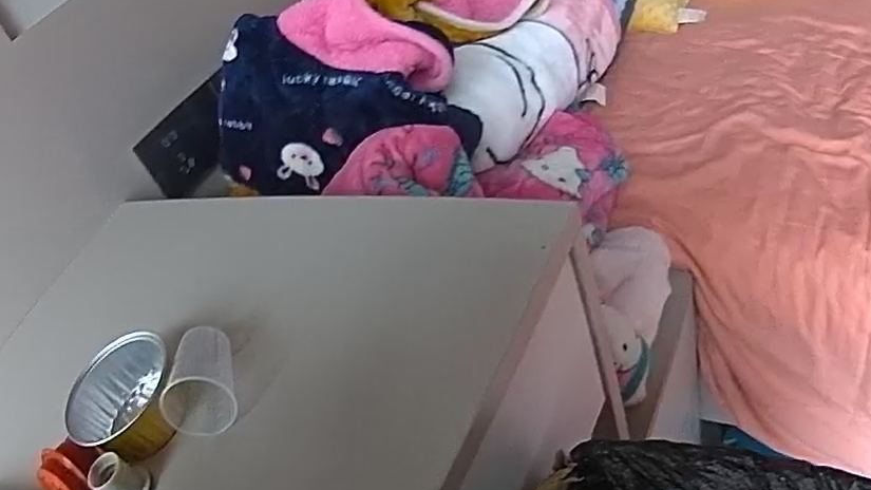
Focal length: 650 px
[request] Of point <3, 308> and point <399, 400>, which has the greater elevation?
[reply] Point <3, 308>.
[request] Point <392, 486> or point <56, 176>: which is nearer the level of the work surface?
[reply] Point <392, 486>.
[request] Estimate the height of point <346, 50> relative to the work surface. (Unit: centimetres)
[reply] 3.1 cm.
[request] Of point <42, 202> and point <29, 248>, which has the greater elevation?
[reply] Point <42, 202>.
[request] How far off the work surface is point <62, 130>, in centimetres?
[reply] 10.6 cm.
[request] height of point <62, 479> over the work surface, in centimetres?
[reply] 3.4 cm.
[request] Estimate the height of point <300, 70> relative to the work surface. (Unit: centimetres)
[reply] 3.2 cm.
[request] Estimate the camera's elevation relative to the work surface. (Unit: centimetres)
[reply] 23.6 cm.
